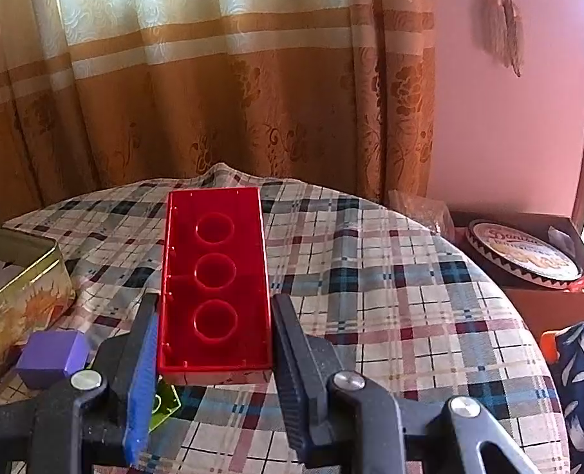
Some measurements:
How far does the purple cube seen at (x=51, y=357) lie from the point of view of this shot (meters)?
0.202 m
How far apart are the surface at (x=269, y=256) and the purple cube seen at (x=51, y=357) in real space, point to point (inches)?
7.2 in
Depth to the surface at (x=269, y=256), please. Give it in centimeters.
32.0 cm
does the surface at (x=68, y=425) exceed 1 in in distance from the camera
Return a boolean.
True
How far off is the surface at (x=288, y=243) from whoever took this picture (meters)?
0.329 m
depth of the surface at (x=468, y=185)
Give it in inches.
31.9 in
